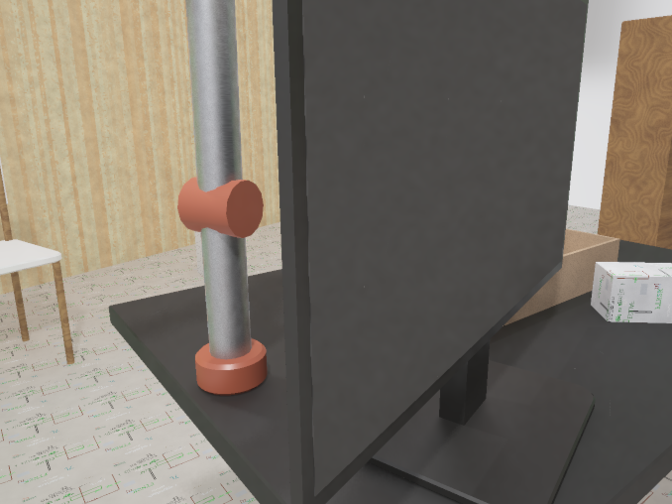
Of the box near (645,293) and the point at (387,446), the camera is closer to the point at (387,446).
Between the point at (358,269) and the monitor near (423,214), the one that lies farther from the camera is the monitor near (423,214).
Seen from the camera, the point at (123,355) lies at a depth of 2235mm.
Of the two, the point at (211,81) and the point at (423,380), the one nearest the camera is the point at (423,380).
